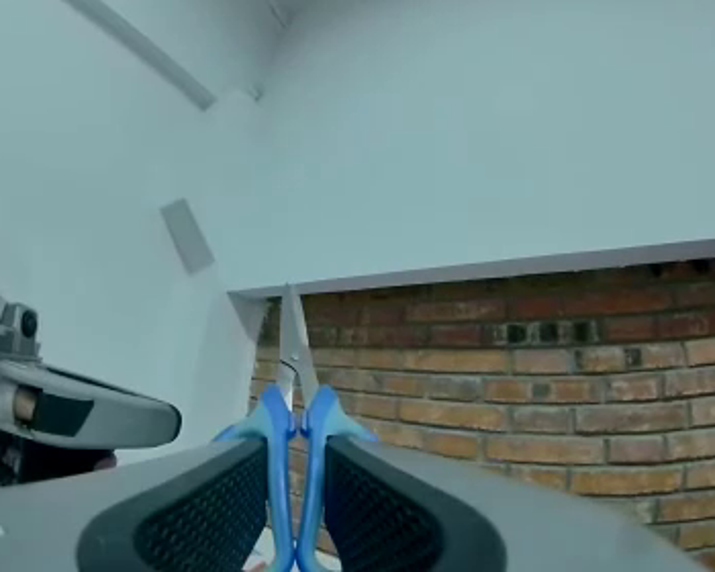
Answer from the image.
Along the camera's viewing axis, the surface at <444, 479> is 0.072 m out.
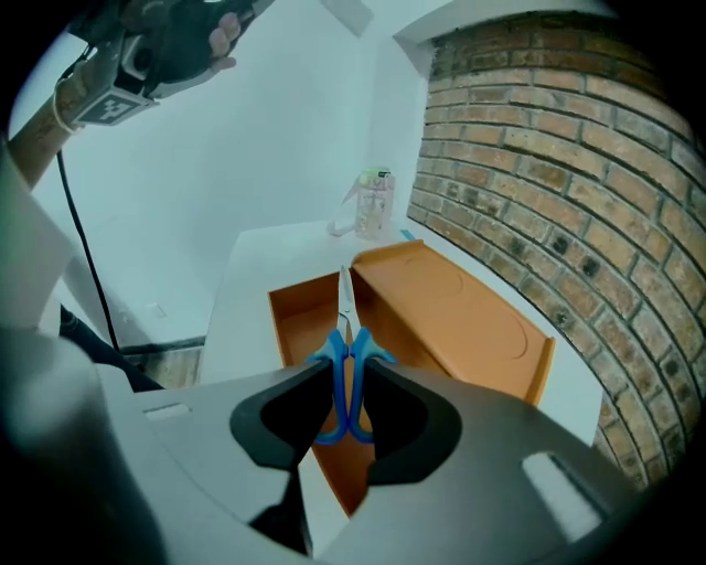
Along the camera's viewing axis, the tray seen at <296, 323> is 0.217 m out.
